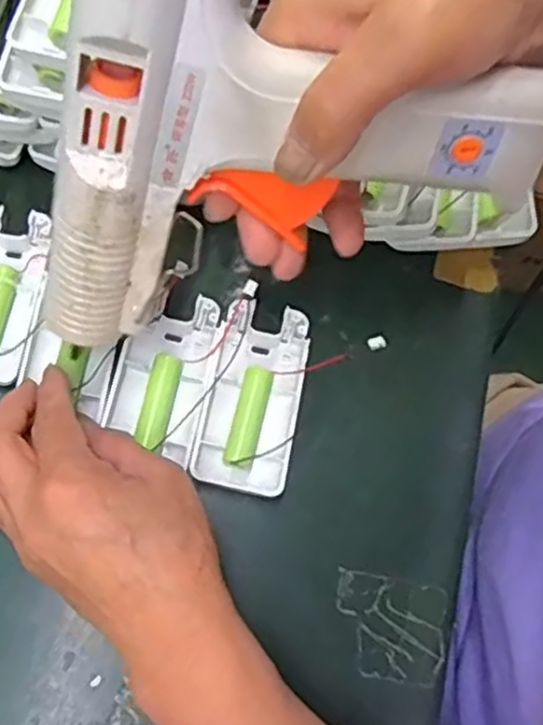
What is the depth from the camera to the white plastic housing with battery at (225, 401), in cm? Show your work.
Edge pixels: (287, 306), (240, 492)
Physical size parallel to the image plane ≈ 9.4 cm
Size in pixels = sqrt((287 - 240)^2 + (492 - 306)^2) = 192 px
Focal length ≈ 720 px
Depth = focal length * physical size / size in pixels = 720 * 9.4 / 192 = 35.2 cm
